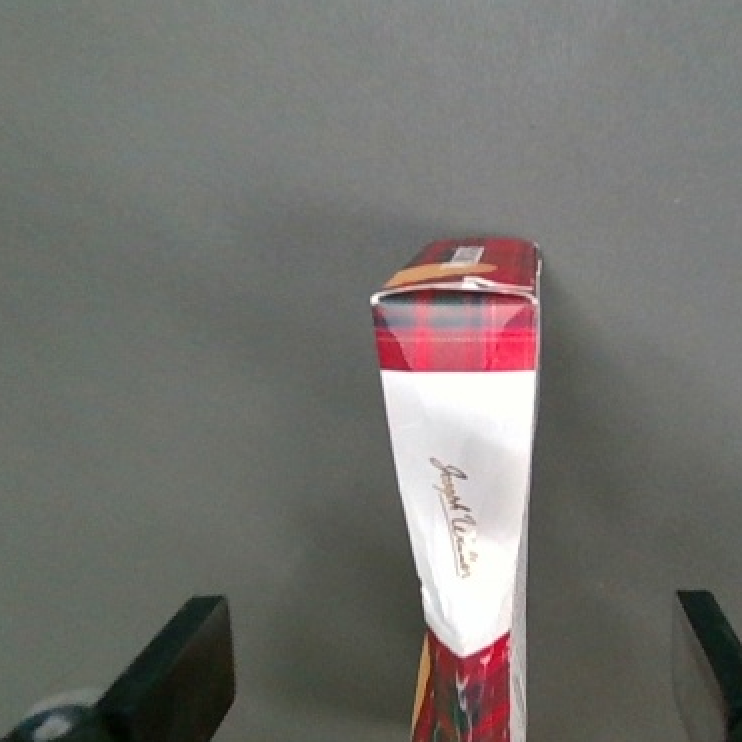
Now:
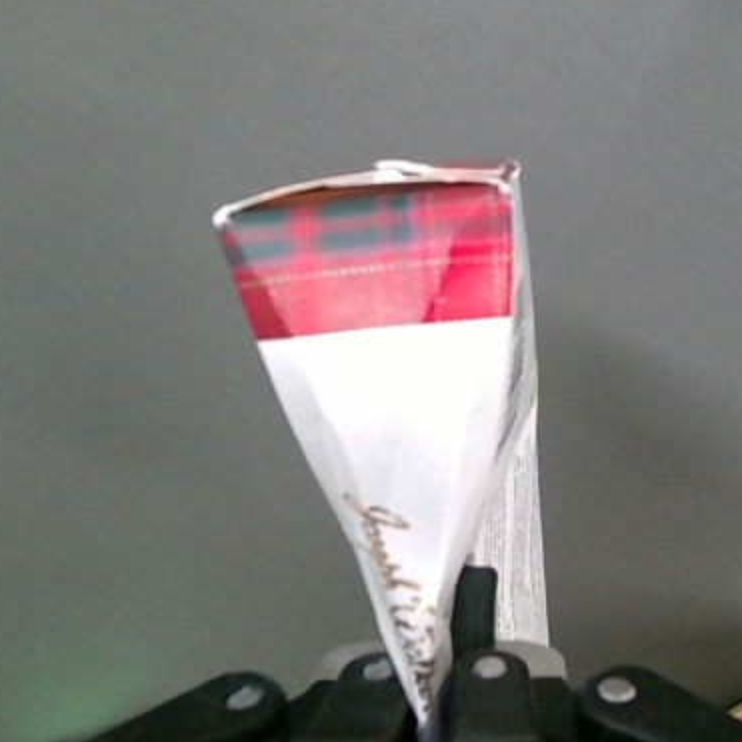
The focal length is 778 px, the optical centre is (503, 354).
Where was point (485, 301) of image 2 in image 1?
moved
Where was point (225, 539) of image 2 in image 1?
out of view
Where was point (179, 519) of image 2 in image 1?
out of view
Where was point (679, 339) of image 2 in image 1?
[673, 406]
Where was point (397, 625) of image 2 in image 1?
moved
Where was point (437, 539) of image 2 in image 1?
moved
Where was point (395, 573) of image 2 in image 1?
moved
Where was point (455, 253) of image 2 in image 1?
moved
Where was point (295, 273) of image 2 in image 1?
moved
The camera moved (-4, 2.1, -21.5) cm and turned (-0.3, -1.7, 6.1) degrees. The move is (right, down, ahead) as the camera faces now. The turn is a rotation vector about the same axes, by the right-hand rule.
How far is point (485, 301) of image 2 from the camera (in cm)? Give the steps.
Same point in image 1: it moved, so can't triangulate
Depth ≈ 11.0 cm
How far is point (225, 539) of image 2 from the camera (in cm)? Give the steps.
Same point in image 1: out of view, so can't triangulate
Depth ≈ 56.9 cm
